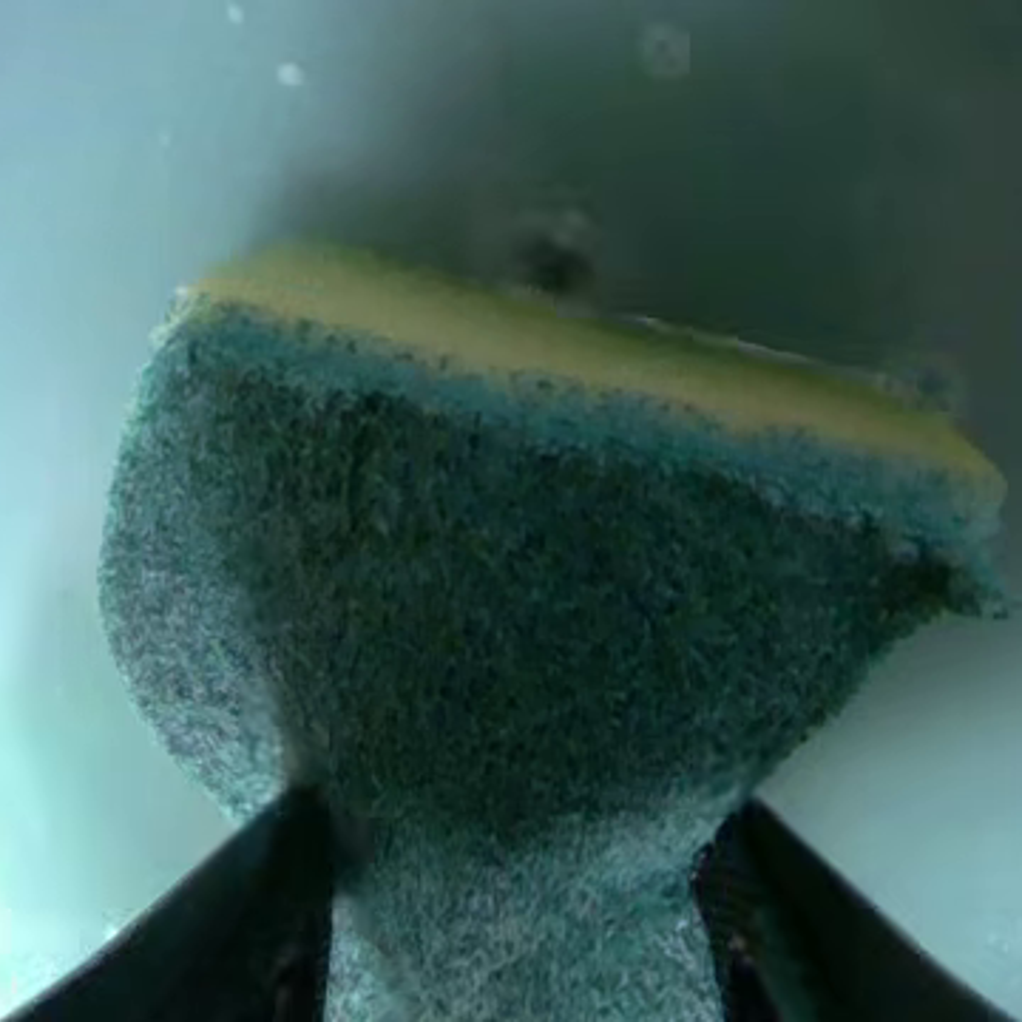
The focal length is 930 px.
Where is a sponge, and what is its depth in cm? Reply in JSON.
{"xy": [526, 549], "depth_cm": 6.7}
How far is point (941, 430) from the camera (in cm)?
7.7
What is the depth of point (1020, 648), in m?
0.093
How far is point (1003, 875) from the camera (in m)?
0.104
